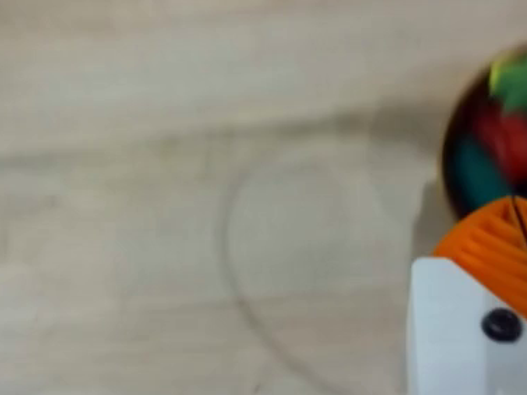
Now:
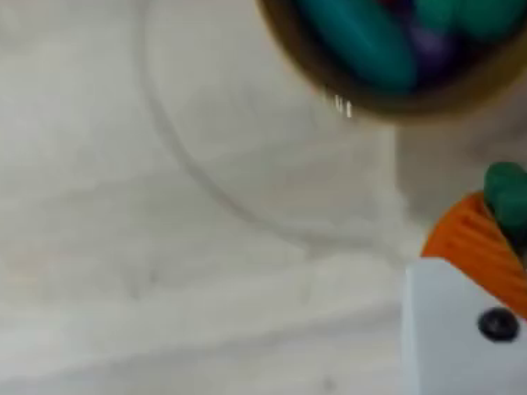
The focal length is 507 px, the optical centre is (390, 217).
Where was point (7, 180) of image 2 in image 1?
[164, 284]
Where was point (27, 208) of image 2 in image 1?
[171, 310]
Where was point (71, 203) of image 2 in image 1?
[210, 311]
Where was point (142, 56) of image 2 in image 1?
[307, 204]
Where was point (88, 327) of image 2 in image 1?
out of view
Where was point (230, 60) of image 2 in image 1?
[373, 216]
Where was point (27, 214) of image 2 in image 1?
[169, 315]
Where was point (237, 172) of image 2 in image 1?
[356, 304]
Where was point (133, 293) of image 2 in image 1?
out of view
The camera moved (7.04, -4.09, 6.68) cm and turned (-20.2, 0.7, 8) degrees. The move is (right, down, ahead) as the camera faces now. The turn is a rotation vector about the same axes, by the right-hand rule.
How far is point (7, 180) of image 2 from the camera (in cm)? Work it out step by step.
In image 1: (164, 284)
Lens distortion: small
Without the rotation = (164, 284) rotated by (20.2, -0.7, -8) degrees = (154, 136)
Disparity in x = 154 − 7 = 147 px
Pixels from centre = 154 − 390 = -236 px
Depth = (focal length × move right − pixels from centre × move ahead) / disparity = (507 × 7.04 − (-236) × 6.68) / 147 = (3569.28 − (-1576.48)) / 147 = 5145.76 / 147 = 35.0 cm
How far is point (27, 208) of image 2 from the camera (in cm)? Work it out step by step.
In image 1: (171, 310)
Lens distortion: small
Without the rotation = (171, 310) rotated by (20.2, -0.7, -8) degrees = (169, 160)
Disparity in x = 169 − 27 = 142 px
Pixels from centre = 169 − 390 = -221 px
Depth = (focal length × move right − pixels from centre × move ahead) / disparity = (507 × 7.04 − (-221) × 6.68) / 142 = (3569.28 − (-1476.28)) / 142 = 5045.56 / 142 = 35.5 cm
